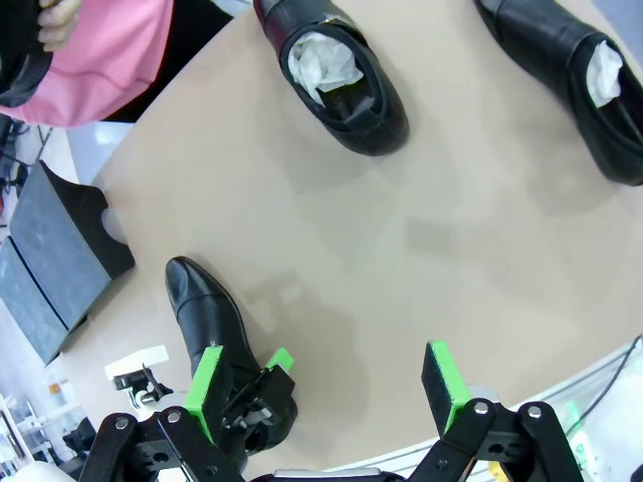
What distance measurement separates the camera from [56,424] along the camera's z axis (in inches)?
100.71

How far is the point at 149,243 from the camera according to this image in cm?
52.1

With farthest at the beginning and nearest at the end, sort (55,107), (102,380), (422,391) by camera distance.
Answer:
(102,380), (55,107), (422,391)

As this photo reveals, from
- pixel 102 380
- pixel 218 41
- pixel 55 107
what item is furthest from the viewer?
pixel 102 380

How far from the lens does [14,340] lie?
2.83 meters

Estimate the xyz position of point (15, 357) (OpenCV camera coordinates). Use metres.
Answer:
(-3.419, 1.229, 2.902)

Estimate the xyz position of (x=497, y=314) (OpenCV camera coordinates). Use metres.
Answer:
(0.184, 0.070, 0.346)

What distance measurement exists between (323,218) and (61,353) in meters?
0.77

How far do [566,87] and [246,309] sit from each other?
43.8 cm

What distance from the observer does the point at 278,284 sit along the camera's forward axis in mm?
440

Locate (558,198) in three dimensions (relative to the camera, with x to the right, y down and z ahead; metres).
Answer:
(0.236, -0.050, 0.308)

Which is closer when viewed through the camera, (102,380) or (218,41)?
(218,41)

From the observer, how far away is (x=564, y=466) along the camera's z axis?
0.06 metres

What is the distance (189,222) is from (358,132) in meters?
0.29

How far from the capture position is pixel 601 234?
0.961ft

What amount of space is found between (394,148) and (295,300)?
0.691ft

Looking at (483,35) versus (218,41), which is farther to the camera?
(218,41)

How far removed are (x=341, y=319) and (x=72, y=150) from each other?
7.992ft

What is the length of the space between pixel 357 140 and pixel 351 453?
0.39 m

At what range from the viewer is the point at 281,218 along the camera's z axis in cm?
42.7

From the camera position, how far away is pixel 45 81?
421mm

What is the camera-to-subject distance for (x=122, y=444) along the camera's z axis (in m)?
0.08

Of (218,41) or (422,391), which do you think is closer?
(422,391)
